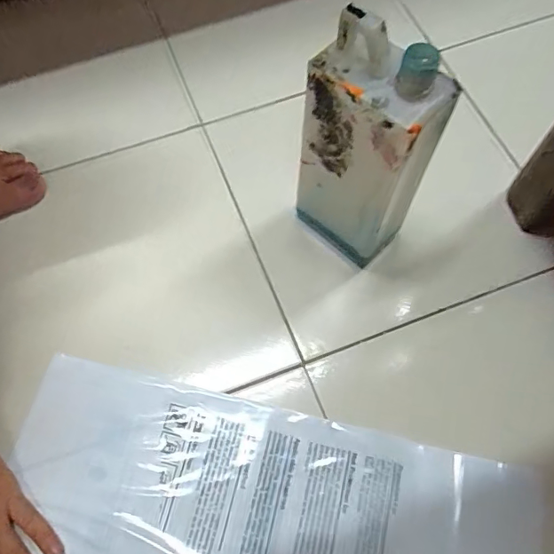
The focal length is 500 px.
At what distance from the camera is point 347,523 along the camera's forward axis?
1.327 feet

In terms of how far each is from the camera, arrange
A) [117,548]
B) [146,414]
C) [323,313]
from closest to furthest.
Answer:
[117,548]
[146,414]
[323,313]

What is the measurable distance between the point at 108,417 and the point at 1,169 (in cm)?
29.5

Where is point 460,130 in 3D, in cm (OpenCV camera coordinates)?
(21.6, -17.3, 60.4)

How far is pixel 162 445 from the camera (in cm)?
43.0

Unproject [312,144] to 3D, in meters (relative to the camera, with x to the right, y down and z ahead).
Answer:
(0.029, -0.111, 0.424)

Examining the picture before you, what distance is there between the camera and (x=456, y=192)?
646mm

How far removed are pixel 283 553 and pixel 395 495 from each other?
4.07 inches

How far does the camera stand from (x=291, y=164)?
55.1 cm

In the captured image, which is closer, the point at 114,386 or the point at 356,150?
the point at 356,150

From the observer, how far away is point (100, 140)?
57.1 cm

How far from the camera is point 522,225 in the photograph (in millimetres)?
518

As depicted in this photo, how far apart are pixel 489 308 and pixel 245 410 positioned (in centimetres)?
27.6

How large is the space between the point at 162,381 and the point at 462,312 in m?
0.315

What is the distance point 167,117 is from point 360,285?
0.296 m

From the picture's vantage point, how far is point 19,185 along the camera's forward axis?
1.734 ft

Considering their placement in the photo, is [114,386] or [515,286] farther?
[515,286]

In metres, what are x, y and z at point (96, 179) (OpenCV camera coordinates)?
(-0.202, -0.108, 0.555)

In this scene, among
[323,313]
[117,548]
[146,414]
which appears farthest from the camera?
[323,313]

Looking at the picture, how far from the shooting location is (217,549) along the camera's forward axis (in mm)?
393

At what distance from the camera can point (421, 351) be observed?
52.9cm

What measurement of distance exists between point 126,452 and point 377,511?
21.9cm

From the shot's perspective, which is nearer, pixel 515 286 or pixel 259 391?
pixel 259 391
